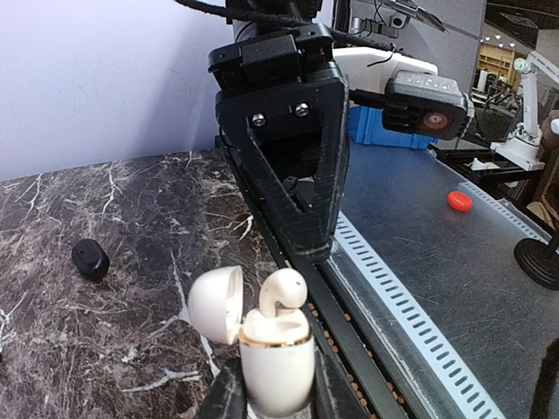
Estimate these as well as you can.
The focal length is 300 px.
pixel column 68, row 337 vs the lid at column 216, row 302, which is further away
The more distant is pixel column 68, row 337.
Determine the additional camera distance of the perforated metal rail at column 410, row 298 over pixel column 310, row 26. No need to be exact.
The perforated metal rail at column 410, row 298 sits 17 cm further back.
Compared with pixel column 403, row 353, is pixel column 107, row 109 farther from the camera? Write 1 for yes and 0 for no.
1
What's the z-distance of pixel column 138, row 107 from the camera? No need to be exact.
I'd say 59 cm.
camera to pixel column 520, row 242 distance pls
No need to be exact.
Roughly 37 cm from the viewpoint.
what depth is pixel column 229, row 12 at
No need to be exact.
16 cm from the camera.
